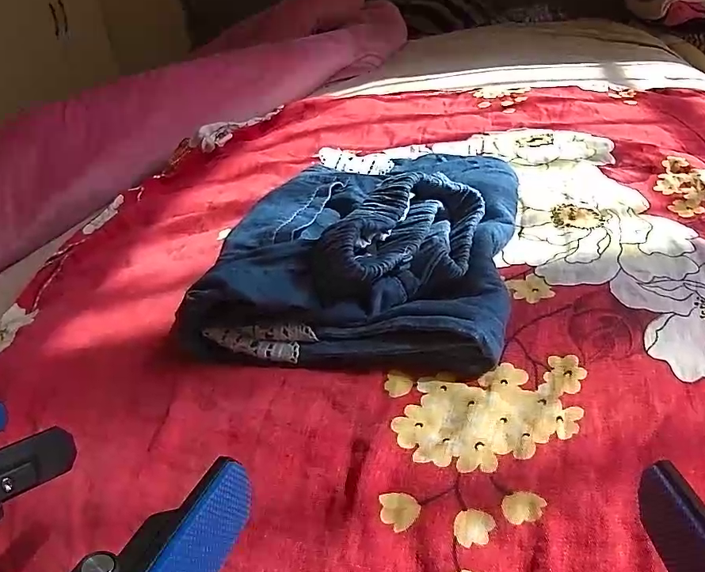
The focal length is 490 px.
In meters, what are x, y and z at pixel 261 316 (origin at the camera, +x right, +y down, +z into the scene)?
(-0.052, 0.017, 0.272)

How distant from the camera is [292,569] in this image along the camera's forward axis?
0.179 m

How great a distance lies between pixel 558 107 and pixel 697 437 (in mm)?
515

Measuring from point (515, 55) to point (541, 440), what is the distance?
1035mm

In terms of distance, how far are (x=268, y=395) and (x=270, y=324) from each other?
0.133 ft

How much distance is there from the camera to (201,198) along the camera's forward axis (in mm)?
514

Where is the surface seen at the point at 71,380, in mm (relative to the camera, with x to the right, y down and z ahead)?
(-218, 65, 323)

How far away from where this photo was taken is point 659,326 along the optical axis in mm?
223

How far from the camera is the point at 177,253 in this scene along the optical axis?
17.45 inches

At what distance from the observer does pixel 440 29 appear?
154.2cm

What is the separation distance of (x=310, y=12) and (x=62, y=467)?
1.524 metres

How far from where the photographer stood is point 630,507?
15.4 cm

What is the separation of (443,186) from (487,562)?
0.721ft

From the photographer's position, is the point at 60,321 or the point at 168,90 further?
the point at 168,90

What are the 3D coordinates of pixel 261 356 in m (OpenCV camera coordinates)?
(-0.053, 0.039, 0.275)

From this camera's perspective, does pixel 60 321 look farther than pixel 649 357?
Yes

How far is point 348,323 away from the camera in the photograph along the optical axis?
0.863 feet

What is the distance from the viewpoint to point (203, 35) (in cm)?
221.0

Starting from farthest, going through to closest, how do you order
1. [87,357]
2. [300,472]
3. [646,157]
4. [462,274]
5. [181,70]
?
[181,70], [646,157], [87,357], [462,274], [300,472]

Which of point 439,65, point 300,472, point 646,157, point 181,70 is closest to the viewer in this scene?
point 300,472

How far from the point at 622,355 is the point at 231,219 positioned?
0.368 metres

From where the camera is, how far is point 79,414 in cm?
29.2

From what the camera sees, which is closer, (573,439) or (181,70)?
(573,439)
